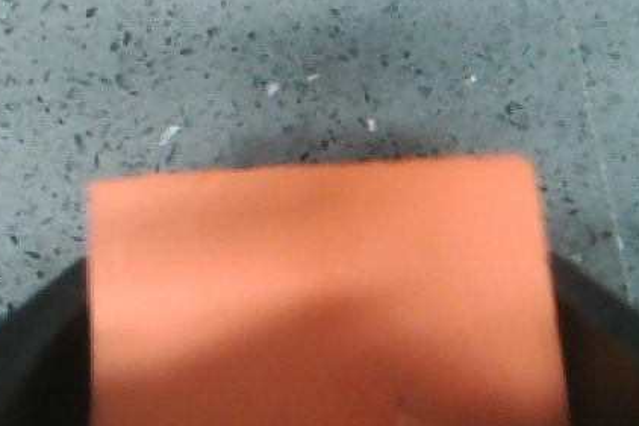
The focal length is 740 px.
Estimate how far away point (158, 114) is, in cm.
15.8
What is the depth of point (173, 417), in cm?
8.9
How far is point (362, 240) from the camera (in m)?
0.095
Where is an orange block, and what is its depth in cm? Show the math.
Pixel: (324, 338)
Edge pixels: (93, 341), (557, 341)
Size in the image = 557 - 93 = 464 px
Real size ≈ 5.8 cm
Distance = focal length * real size / size in the image = 740 * 5.8 / 464 = 9.2 cm
